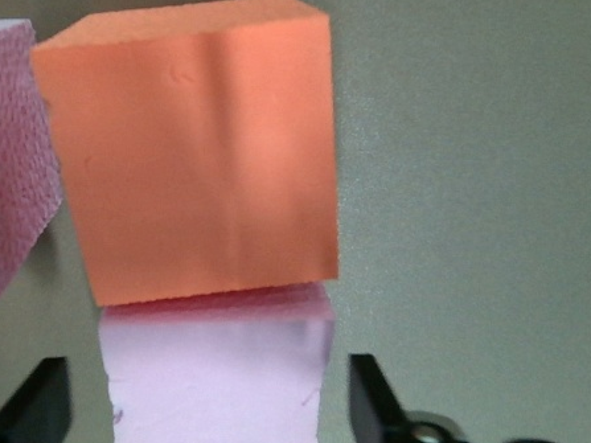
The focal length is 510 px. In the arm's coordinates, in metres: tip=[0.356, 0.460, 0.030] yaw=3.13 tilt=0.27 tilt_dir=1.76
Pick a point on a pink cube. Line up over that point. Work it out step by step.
Pink cube: at (214, 402)
Spot straight below the gripper: (210, 365)
Offset right in the picture ≈ 0.002 m
Offset up in the picture ≈ 0.015 m, ignoring height (the point only appears below the landing spot because of the viewpoint)
Picture right, in the arm's axes = (cos(yaw), sin(yaw)) = (cos(3.13), sin(3.13)) = (-1.000, 0.012)
Picture up, in the arm's axes = (-sin(yaw), cos(yaw)) = (-0.012, -1.000)
Move = offset right · picture right + offset up · picture up = 0.002 · (-1.000, 0.012) + 0.015 · (-0.012, -1.000) = (-0.002, -0.015) m
Goal = tip + move = (0.356, 0.460) + (-0.002, -0.015) = (0.354, 0.445) m
Length of the move = √((-0.002)² + (-0.015)²) = 0.015 m
Lined up before the move (within 0.02 m)? 0.015 < 0.02, so yes
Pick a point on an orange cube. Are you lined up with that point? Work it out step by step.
Orange cube: at (195, 158)
Spot straight below the gripper: (210, 365)
Offset right in the picture ≈ -0.001 m
Offset up in the picture ≈ 0.080 m
Picture right, in the arm's axes = (cos(yaw), sin(yaw)) = (cos(3.13), sin(3.13)) = (-1.000, 0.012)
Picture up, in the arm's axes = (-sin(yaw), cos(yaw)) = (-0.012, -1.000)
Move = offset right · picture right + offset up · picture up = -0.001 · (-1.000, 0.012) + 0.080 · (-0.012, -1.000) = (0.000, -0.080) m
Goal = tip + move = (0.356, 0.460) + (0.000, -0.080) = (0.356, 0.380) m
Length of the move = √(0.000² + (-0.080)²) = 0.080 m
Lined up (within 0.02 m)? 0.080 ≥ 0.02, so no
